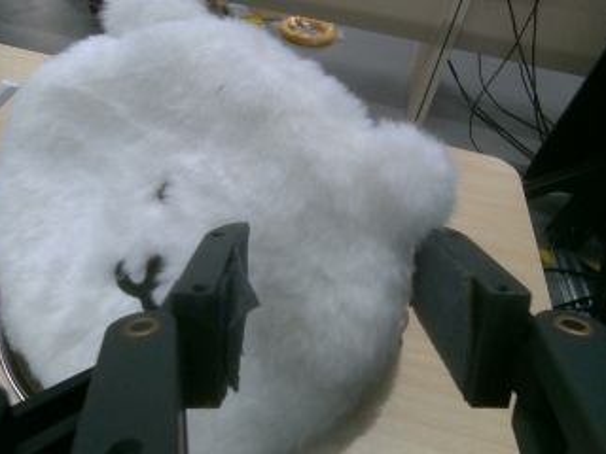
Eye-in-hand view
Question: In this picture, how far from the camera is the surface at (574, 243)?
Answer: About 107.8 cm

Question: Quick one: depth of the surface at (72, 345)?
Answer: About 11.7 cm

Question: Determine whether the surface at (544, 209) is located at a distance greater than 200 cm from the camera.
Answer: No

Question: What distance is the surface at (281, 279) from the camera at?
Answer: About 9.6 cm

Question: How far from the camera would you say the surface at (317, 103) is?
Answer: About 11.3 cm

